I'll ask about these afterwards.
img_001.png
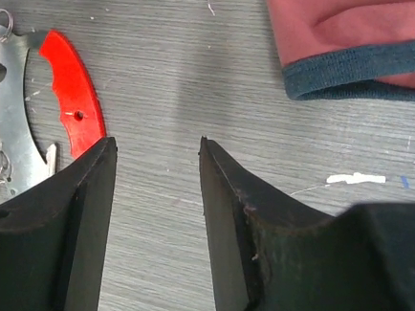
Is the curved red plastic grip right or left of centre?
left

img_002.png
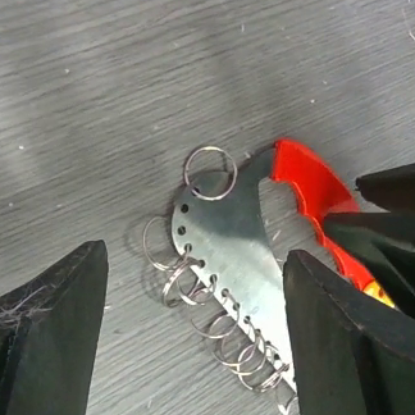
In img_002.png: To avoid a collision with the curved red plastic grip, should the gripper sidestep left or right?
left

